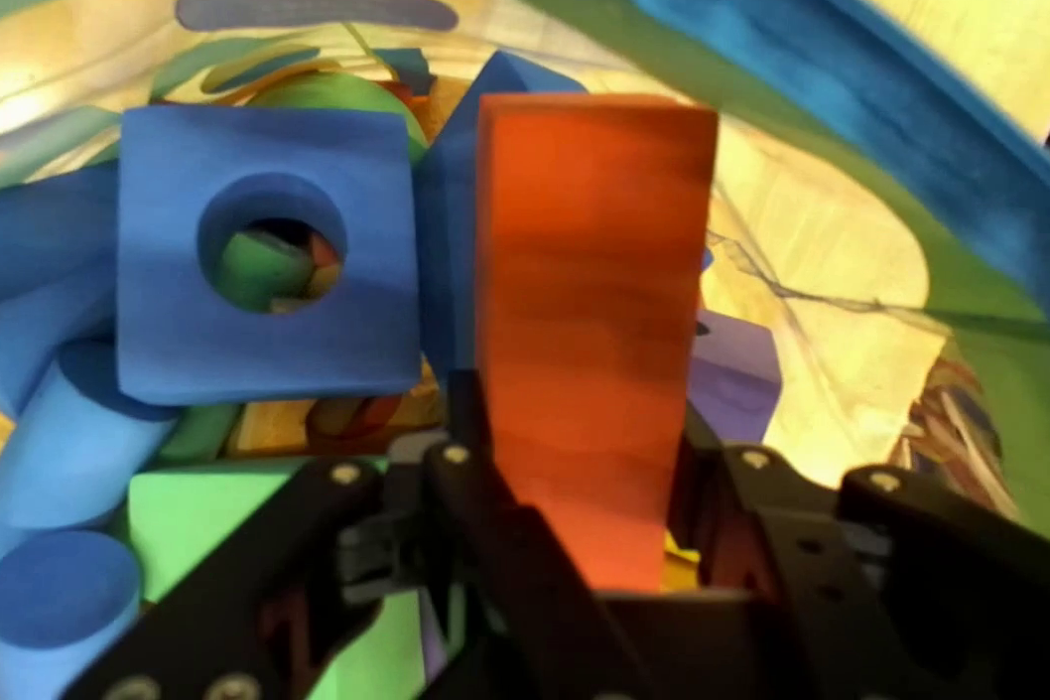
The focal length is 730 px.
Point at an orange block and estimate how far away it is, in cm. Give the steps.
Pixel: (596, 162)
Opposite edges: (479, 332), (690, 346)
Apparent span = sqrt((690 - 479)^2 + (346 - 332)^2) = 211 px
Actual span ≈ 3.9 cm
Distance = focal length * actual span / apparent span = 730 * 3.9 / 211 = 13.5 cm
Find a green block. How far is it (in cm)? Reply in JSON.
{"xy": [196, 502], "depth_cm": 22.2}
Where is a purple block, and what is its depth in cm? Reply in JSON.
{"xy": [733, 418], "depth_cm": 21.8}
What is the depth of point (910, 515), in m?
0.110
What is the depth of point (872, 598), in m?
0.086
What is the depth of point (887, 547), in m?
0.113
